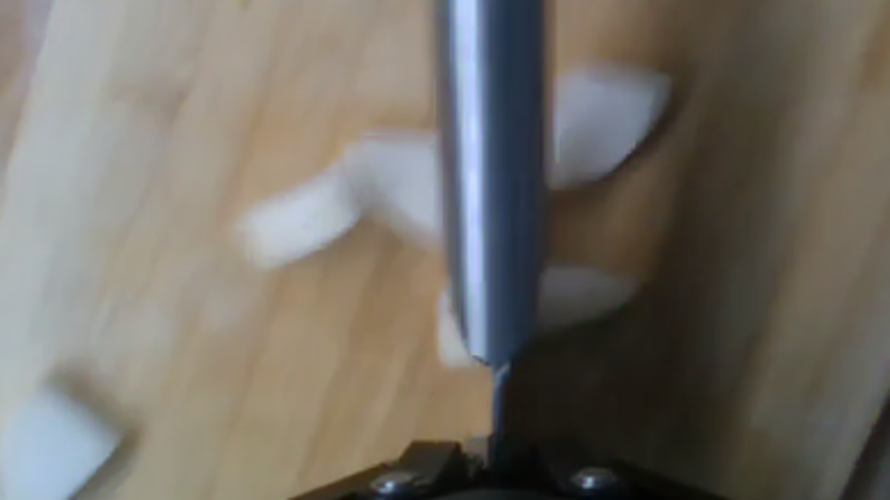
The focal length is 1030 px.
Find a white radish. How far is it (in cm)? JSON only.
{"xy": [56, 443], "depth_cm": 27.6}
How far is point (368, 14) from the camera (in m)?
0.261
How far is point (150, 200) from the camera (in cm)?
27.1
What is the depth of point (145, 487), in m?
0.281
